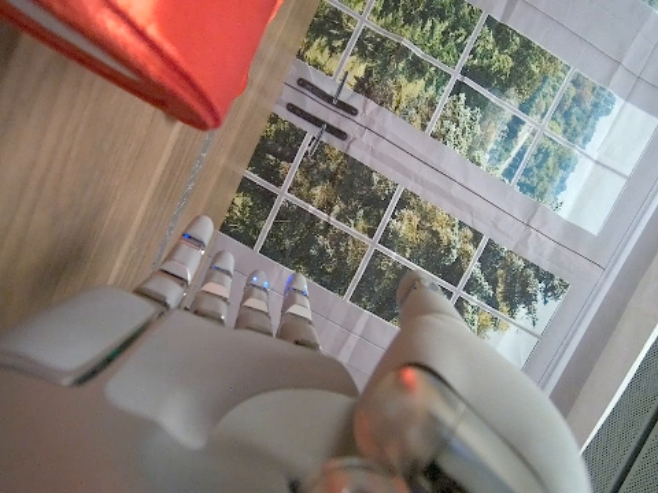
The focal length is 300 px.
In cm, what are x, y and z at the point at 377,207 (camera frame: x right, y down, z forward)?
(9.2, -7.0, 60.5)

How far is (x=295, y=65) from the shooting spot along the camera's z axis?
22.74 inches

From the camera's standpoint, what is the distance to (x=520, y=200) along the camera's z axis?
643 millimetres

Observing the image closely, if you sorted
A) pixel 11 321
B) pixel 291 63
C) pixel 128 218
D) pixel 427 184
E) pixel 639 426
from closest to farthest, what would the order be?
pixel 11 321 < pixel 128 218 < pixel 291 63 < pixel 427 184 < pixel 639 426

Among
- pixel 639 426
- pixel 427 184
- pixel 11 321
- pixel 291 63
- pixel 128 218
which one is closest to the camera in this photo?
pixel 11 321

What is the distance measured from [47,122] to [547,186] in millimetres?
763

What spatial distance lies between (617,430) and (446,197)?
1.171 meters

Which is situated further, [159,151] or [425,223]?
[425,223]

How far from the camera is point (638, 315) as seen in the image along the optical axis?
2.257 feet

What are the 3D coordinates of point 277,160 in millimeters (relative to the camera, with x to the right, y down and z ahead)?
(-100, -151, 580)

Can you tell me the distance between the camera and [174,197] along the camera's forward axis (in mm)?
292

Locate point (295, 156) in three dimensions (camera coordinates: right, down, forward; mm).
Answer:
(-66, -158, 583)

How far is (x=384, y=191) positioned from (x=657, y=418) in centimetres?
133.8

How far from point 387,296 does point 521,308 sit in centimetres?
28.3

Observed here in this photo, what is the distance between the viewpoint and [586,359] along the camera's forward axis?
689mm

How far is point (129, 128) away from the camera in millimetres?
178

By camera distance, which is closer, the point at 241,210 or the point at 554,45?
the point at 241,210

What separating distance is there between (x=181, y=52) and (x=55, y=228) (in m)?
0.162

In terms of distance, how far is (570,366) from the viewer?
687mm

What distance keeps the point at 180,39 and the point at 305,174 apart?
55.1 centimetres

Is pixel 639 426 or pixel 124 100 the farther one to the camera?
pixel 639 426

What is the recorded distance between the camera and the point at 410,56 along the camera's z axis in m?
0.600

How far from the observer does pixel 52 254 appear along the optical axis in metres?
0.156
